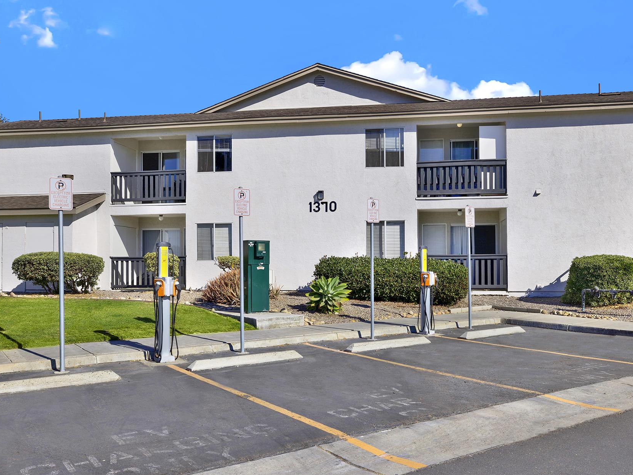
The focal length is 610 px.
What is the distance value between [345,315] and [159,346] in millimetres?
6596

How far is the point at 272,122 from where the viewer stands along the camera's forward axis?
21.5m

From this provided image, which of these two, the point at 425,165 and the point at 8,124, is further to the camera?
the point at 8,124

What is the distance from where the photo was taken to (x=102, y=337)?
11.7 meters

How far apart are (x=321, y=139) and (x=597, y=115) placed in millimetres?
9362

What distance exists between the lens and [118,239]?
22.8 metres

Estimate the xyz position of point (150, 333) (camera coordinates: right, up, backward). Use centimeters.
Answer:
(-340, -198, -1249)

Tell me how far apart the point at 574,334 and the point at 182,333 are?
28.0 ft

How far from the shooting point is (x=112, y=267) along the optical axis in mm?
22243

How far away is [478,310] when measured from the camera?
17373 mm

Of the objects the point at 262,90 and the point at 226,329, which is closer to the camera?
the point at 226,329

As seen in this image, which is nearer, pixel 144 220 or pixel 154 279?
pixel 154 279

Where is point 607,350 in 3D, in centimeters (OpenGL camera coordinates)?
(540, -209, -1099)

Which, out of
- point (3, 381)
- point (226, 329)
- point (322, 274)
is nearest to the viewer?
point (3, 381)

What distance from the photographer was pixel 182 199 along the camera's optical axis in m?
22.5

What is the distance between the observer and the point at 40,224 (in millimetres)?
21243

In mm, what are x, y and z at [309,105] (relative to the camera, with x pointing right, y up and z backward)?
(-285, 5376, -24974)

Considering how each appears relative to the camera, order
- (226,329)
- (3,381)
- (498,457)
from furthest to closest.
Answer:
(226,329) → (3,381) → (498,457)

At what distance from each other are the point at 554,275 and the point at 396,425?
51.4ft

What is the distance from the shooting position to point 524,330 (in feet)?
45.6

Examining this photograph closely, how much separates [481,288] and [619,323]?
6901 millimetres

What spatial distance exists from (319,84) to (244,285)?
11945 millimetres

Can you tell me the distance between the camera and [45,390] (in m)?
8.01
